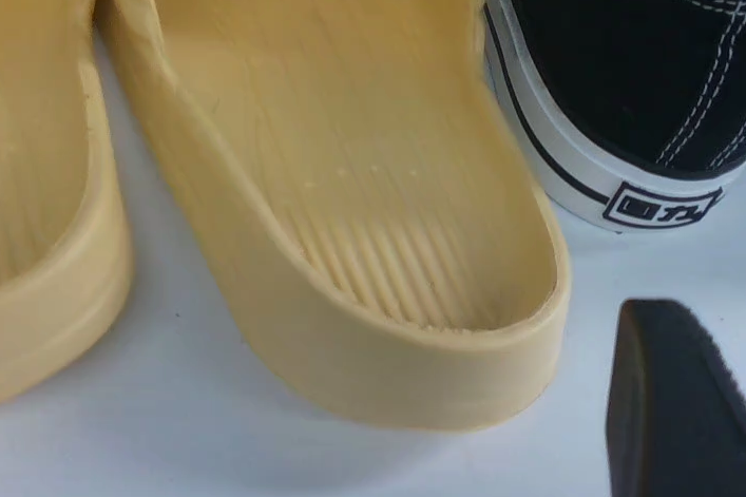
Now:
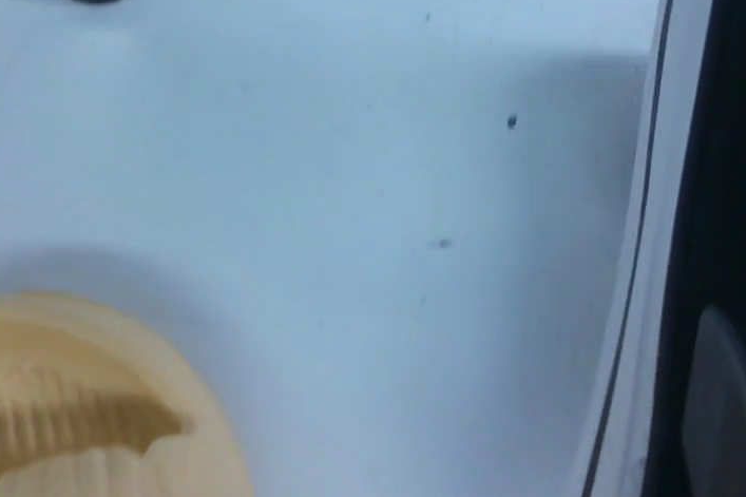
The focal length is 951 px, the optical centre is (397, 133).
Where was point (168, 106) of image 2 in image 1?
out of view
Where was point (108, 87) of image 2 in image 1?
out of view
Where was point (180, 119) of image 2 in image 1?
out of view
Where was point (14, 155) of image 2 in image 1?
out of view
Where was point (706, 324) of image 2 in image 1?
on the gripper
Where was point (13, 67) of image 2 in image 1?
out of view
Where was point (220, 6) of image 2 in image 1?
out of view
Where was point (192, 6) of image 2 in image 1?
out of view
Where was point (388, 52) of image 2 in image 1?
out of view
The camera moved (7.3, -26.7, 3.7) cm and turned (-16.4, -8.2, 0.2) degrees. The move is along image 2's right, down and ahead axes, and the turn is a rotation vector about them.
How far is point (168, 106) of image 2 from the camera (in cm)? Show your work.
Same point in image 1: out of view, so can't triangulate
Depth by eye ≈ 30.3 cm
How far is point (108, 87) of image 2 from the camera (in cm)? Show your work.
Same point in image 1: out of view, so can't triangulate
Depth by eye ≈ 30.2 cm
